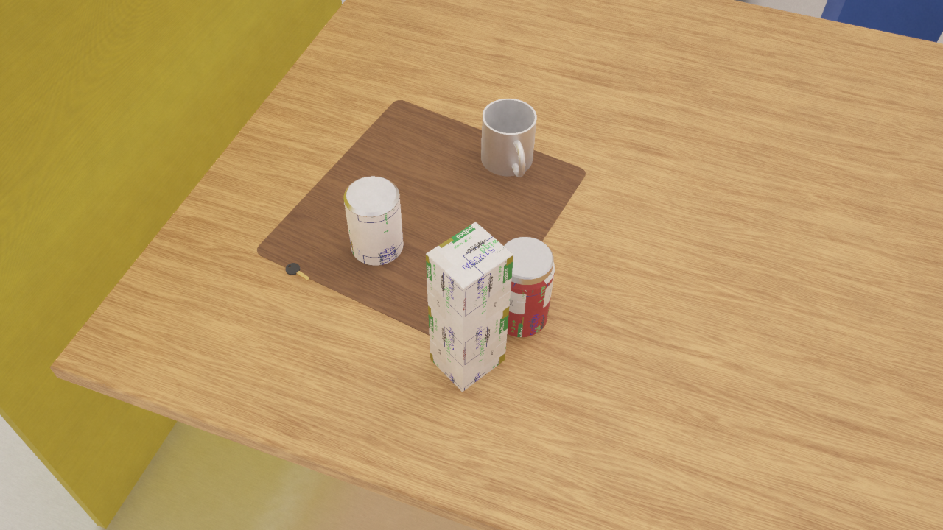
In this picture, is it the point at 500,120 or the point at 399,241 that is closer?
the point at 399,241

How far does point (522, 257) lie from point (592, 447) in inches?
9.59

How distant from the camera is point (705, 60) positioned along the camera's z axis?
147.1 cm

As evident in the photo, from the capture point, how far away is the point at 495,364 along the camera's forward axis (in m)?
1.06

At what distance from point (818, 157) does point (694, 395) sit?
51.1 cm

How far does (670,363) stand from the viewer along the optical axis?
3.521ft

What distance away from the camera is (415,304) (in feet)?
3.69

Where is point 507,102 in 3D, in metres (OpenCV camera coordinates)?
(0.055, -0.248, 1.268)

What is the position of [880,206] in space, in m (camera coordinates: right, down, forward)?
(0.617, -0.088, 1.254)

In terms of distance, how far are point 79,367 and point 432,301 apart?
0.47 metres

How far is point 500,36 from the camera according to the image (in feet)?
4.95

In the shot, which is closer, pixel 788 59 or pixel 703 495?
pixel 703 495

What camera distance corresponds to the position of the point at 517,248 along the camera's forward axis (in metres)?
1.02

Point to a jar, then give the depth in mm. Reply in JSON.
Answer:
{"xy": [530, 285], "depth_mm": 1007}

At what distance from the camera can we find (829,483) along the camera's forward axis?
97.2 cm

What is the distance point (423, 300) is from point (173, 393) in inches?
13.38

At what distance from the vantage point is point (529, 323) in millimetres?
1064

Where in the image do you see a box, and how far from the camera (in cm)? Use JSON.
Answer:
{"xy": [468, 304], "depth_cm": 90.4}
